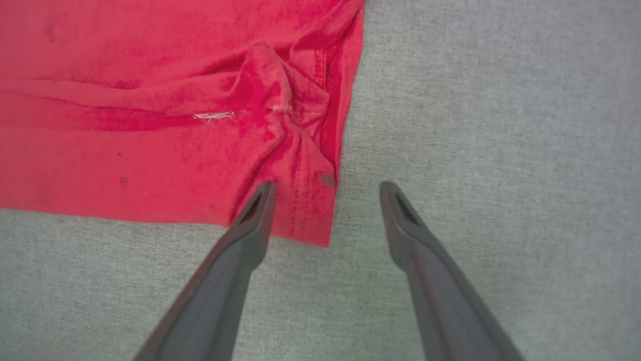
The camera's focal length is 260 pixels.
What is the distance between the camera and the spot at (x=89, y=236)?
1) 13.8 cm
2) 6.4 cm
1) 13.8 cm

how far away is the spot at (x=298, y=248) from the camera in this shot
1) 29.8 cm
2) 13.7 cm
2) 13.7 cm

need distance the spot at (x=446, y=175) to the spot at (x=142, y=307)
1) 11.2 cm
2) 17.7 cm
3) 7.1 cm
2) 17.7 cm

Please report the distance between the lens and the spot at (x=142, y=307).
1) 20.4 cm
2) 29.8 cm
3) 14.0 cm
3) 14.0 cm

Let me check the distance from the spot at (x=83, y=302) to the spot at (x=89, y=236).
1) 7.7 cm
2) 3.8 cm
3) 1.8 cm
2) 3.8 cm

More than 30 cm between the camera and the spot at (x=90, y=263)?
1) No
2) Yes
1) No

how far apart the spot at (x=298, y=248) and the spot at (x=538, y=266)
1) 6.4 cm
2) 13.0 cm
2) 13.0 cm

